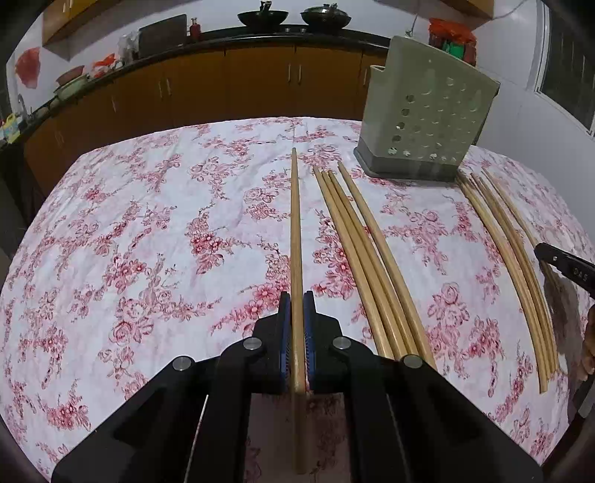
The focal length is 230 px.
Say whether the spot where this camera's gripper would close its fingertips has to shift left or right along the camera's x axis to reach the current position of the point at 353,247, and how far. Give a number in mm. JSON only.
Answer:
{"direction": "right", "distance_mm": 40}

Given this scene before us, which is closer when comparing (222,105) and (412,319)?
(412,319)

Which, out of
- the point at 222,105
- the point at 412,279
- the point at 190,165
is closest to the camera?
the point at 412,279

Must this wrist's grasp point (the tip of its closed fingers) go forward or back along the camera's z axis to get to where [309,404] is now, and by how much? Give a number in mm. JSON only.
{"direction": "back", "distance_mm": 35}

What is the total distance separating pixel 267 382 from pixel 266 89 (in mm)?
1377

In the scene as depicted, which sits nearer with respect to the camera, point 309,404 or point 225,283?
point 309,404

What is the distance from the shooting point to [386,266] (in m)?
0.151

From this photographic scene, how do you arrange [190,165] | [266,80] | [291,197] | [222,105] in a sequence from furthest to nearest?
[222,105], [266,80], [190,165], [291,197]

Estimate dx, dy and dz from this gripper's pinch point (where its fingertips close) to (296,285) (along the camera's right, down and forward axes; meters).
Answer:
(0.000, -0.009, 0.000)

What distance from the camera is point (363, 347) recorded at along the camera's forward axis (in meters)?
0.076

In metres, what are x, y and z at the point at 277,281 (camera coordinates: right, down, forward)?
(-0.012, 0.025, 0.140)

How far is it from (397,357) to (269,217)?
132mm

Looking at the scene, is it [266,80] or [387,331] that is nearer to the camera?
[387,331]

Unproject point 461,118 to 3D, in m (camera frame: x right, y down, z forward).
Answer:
(0.166, -0.124, 0.161)

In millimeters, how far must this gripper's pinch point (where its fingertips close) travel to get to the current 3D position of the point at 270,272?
26

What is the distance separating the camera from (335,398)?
0.320 feet

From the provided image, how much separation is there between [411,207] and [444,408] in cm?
18.0

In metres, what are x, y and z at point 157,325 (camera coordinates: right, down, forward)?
(-0.085, 0.051, 0.114)

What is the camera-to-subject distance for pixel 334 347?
0.253 feet

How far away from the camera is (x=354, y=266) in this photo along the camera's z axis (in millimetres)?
147

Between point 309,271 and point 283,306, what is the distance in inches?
1.66

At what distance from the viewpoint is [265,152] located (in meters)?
0.236

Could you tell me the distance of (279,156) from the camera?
0.755ft

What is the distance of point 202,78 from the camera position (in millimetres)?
969

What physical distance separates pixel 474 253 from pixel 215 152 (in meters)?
0.284

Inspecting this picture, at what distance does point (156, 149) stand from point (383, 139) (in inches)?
10.81

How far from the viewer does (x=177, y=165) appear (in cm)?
22.0
